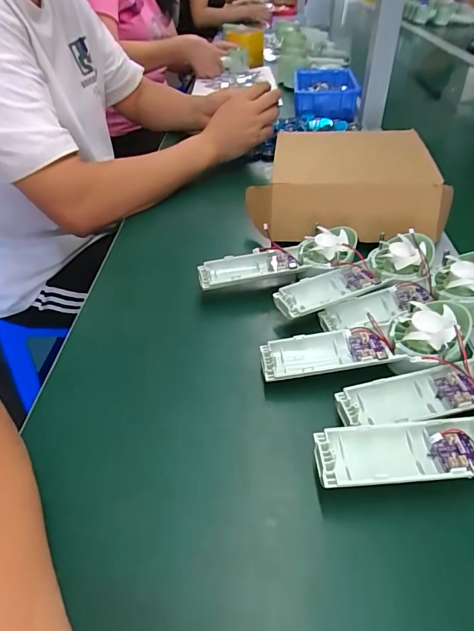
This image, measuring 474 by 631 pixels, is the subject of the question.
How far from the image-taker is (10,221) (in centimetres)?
67.8

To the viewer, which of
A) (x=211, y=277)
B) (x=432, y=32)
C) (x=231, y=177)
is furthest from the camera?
(x=432, y=32)

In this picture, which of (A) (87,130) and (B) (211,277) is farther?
(A) (87,130)

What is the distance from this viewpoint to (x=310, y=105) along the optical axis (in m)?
0.88

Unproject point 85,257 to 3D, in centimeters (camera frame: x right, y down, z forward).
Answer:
(-26.5, -10.1, 72.5)

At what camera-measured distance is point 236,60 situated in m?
1.20

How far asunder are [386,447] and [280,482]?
0.264ft

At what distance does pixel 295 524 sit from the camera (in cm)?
28.0

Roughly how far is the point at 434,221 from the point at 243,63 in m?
0.97

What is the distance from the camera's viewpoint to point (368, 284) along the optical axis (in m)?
0.42

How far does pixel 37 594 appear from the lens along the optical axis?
0.695 feet

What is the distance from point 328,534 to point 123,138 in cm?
132.2

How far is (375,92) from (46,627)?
974mm

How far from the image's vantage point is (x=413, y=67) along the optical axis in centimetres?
210.3

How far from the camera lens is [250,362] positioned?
39.7cm

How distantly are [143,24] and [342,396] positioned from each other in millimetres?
1261

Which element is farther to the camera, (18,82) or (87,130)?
(87,130)

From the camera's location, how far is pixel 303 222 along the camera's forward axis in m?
0.55

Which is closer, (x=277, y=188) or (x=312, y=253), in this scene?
(x=312, y=253)

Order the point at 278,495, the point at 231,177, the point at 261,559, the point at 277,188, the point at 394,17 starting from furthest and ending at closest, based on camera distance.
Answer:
the point at 394,17 → the point at 231,177 → the point at 277,188 → the point at 278,495 → the point at 261,559

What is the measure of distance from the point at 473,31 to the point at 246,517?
2200mm

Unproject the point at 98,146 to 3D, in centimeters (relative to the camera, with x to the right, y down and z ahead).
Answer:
(-29.7, -36.3, 88.9)

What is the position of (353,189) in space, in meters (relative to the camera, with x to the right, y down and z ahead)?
(0.141, -0.153, 0.502)
